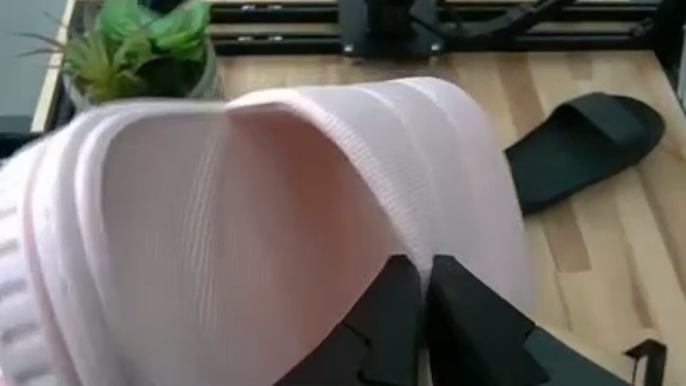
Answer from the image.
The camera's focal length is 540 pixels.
the spot at pixel (79, 309) range from camera ... 10.5 cm
the spot at pixel (104, 219) distance from viewpoint ... 11.3 cm
the spot at pixel (194, 199) z-depth ... 13.1 cm
